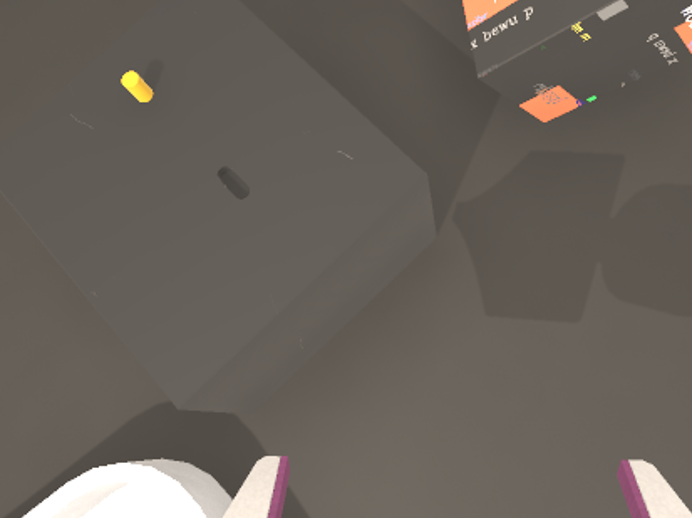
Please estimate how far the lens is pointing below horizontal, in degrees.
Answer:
about 71 degrees
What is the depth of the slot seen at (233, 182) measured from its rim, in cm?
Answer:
about 0.3 centimeters
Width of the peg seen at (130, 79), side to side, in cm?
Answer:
about 0.5 centimeters
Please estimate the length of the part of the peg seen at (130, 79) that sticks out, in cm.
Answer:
about 0.9 centimeters
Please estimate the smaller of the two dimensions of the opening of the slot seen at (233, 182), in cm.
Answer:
about 0.5 centimeters
